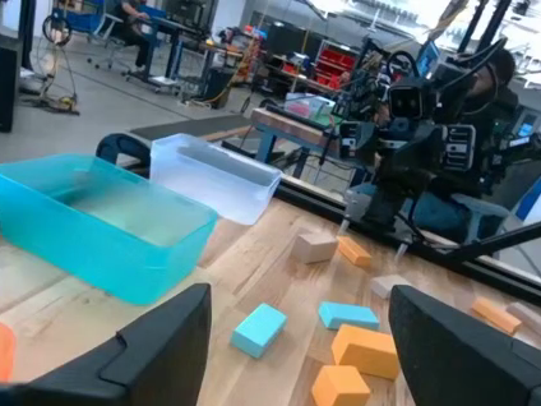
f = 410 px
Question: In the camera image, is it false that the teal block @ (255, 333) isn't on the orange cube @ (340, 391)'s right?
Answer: No.

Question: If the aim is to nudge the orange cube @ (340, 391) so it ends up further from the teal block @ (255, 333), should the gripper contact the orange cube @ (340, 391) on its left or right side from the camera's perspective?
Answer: Left.

